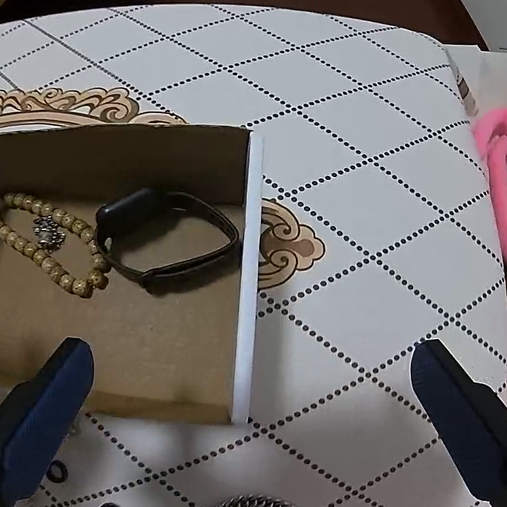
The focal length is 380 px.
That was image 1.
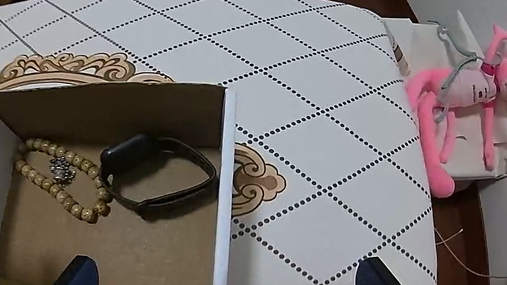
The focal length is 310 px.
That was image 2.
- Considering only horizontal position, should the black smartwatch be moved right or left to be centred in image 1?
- Right.
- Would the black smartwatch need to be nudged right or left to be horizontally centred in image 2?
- Right.
